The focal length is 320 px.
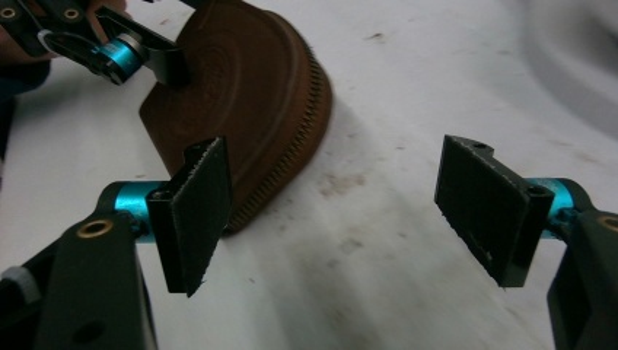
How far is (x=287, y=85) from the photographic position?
132 millimetres

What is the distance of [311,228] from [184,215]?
6.9cm

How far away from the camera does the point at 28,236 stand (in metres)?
0.17

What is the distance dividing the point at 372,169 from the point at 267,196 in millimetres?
50

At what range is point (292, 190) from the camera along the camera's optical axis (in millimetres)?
150

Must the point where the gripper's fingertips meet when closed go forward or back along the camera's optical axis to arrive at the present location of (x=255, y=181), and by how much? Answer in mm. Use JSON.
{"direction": "forward", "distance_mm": 20}

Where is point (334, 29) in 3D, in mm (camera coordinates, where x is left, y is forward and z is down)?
(-18, 223, -102)

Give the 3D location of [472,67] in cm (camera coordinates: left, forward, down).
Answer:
(-8.9, 17.0, -5.8)

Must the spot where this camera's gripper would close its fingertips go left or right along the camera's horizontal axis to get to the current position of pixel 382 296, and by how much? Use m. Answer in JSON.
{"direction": "right", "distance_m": 0.018}

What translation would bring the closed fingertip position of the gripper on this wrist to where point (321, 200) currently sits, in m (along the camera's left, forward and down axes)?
(0.003, 0.031, 0.005)

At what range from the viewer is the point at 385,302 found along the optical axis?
11.2 cm

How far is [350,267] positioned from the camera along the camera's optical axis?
12.2 centimetres

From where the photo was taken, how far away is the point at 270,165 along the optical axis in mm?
133

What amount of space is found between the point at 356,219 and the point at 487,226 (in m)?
0.06

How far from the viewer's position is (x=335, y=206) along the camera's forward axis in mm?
140

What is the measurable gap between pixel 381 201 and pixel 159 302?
10.2cm

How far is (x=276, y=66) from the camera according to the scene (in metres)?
0.14

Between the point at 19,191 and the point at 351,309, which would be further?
the point at 19,191

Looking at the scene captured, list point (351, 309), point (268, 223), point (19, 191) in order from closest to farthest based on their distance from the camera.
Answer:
1. point (351, 309)
2. point (268, 223)
3. point (19, 191)

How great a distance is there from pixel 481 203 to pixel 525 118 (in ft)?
0.29

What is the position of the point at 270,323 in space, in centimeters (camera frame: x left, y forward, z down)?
(1.4, 11.7, 5.5)

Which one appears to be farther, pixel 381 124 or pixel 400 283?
pixel 381 124

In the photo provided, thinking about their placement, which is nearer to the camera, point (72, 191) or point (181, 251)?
point (181, 251)

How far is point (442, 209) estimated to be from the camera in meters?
0.12

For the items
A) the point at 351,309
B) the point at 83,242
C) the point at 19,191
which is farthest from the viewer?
the point at 19,191

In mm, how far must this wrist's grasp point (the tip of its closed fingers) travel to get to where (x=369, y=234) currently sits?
29

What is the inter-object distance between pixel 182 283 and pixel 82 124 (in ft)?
0.69
